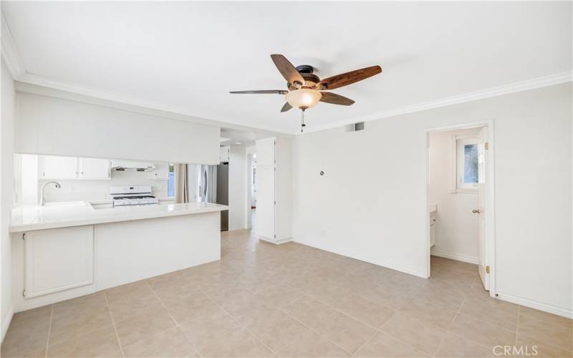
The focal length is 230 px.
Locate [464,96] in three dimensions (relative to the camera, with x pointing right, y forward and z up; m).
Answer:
(2.30, 3.03, 1.07)

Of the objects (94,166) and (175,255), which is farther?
(94,166)

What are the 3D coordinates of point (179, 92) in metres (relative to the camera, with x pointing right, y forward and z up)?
(-1.37, 3.00, 1.11)

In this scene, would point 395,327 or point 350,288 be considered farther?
point 350,288

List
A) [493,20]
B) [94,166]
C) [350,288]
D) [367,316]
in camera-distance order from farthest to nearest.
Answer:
1. [94,166]
2. [350,288]
3. [367,316]
4. [493,20]

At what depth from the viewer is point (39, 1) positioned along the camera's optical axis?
5.00 feet

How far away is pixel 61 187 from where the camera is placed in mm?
4504

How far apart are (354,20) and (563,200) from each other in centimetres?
291

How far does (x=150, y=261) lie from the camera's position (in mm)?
3385

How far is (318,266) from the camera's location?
3.84 m

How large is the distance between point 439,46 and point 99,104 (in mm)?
3913

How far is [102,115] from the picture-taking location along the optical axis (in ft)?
10.3

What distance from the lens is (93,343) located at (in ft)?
6.63

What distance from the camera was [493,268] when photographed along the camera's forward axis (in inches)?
112

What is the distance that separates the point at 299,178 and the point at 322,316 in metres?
3.24

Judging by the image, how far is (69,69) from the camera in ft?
7.97

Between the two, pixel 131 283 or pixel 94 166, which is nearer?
pixel 131 283

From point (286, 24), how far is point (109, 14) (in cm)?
123

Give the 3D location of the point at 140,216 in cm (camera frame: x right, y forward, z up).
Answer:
(-197, 316, -51)

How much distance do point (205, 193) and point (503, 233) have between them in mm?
5799

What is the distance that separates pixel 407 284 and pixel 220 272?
8.83 ft

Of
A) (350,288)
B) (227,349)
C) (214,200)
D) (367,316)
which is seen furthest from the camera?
(214,200)

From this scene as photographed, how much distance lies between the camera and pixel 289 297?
2.84 m
